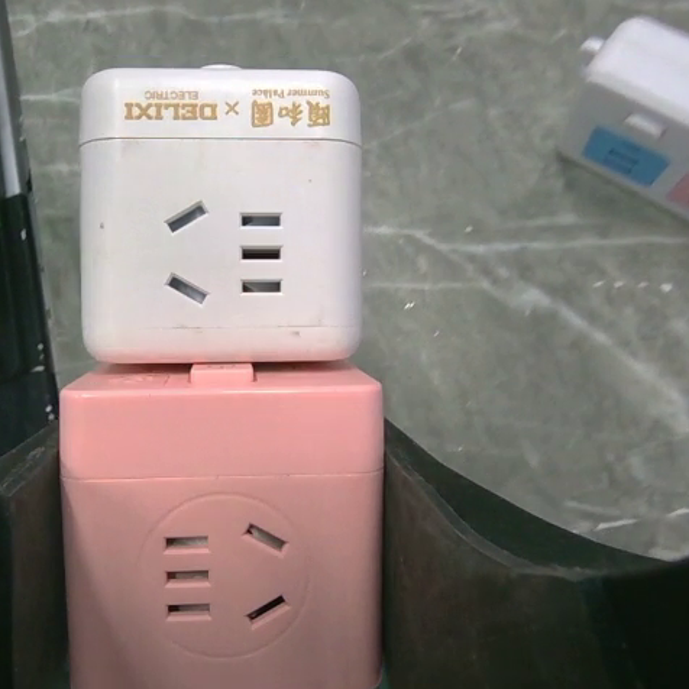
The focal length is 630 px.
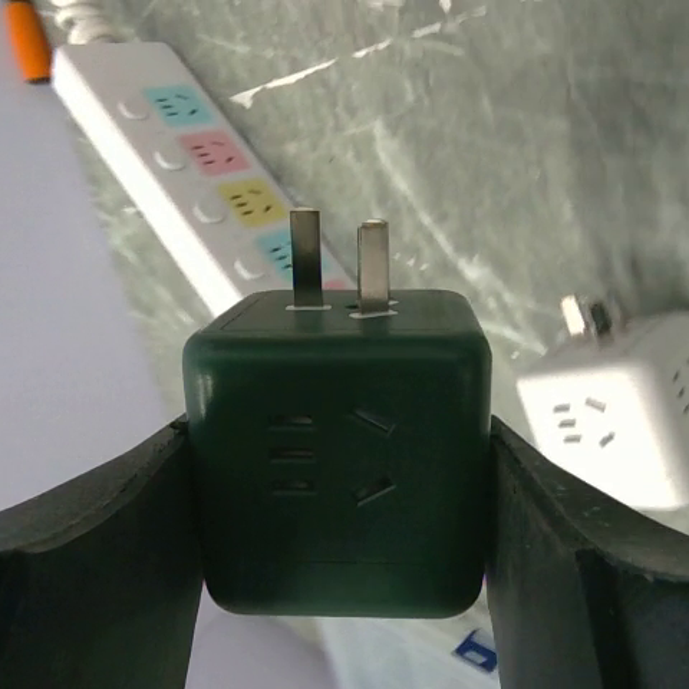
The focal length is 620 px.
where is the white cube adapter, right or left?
right
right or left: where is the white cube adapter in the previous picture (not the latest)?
left
